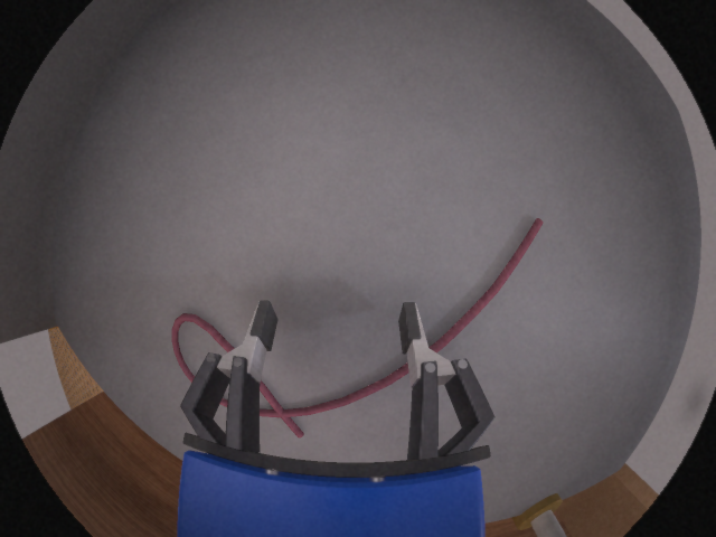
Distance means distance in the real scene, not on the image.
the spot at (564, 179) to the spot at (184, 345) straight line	33.0 centimetres.
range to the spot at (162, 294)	14.3 centimetres.
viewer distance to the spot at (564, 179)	12.4 centimetres.
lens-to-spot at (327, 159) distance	13.1 centimetres.
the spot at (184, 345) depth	14.5 centimetres.
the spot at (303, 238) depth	13.5 centimetres.
